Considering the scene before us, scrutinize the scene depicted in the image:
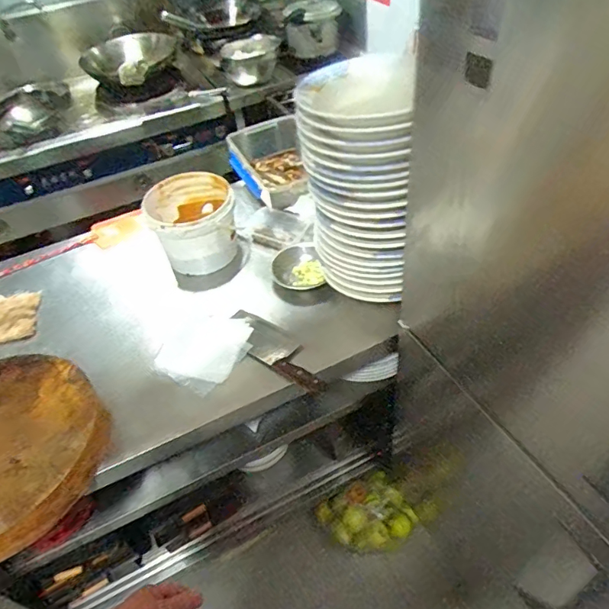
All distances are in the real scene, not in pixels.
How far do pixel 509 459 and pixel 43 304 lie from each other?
4.385 ft

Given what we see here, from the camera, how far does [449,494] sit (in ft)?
4.68

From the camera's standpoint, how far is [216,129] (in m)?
1.95

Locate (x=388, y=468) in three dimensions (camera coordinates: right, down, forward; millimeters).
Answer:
(254, 493, 1447)

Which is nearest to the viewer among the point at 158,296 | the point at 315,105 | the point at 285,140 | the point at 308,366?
the point at 315,105

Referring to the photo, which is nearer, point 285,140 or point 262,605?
point 262,605

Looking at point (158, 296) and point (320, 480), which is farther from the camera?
point (320, 480)

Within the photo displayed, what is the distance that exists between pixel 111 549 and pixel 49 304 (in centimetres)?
62.4

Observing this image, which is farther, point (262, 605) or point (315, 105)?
point (262, 605)

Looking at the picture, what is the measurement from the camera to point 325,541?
1424 mm

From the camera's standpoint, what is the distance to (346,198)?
87.8cm

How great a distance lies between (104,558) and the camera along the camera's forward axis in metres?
1.17

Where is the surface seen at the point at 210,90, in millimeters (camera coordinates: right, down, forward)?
(-359, -815, 1830)

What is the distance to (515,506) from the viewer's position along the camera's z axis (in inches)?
53.86

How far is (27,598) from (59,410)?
1.796 ft

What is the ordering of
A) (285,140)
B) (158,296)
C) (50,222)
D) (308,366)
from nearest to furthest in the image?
(308,366), (158,296), (285,140), (50,222)

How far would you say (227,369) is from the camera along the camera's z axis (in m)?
1.03

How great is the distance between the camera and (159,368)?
3.455 feet

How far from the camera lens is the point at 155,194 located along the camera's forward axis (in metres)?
1.21

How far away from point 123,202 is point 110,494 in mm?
1443

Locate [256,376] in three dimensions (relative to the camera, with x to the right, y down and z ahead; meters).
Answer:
(-0.101, 0.151, 1.005)

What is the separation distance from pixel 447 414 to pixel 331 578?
59.1cm

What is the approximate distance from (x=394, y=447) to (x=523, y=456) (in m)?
0.36
